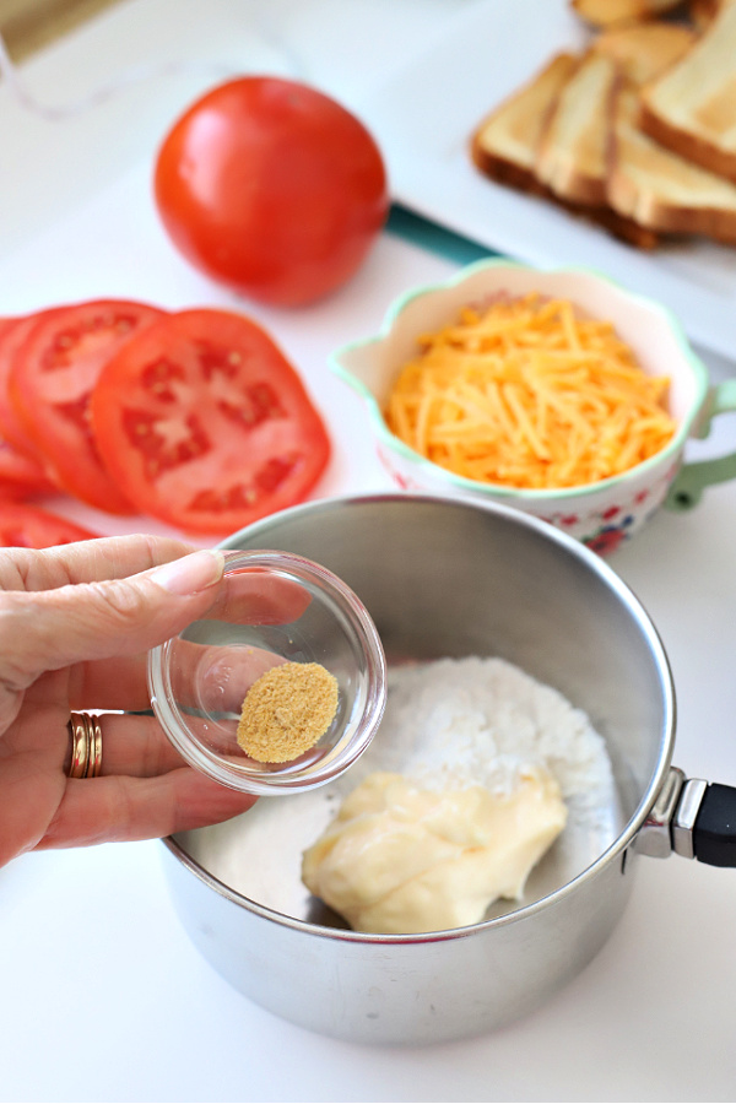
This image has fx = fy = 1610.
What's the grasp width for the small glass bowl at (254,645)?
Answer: roughly 6.0 centimeters
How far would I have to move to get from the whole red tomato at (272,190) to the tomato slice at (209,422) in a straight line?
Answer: roughly 8.8 centimeters
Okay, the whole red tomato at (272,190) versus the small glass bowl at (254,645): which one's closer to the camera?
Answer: the small glass bowl
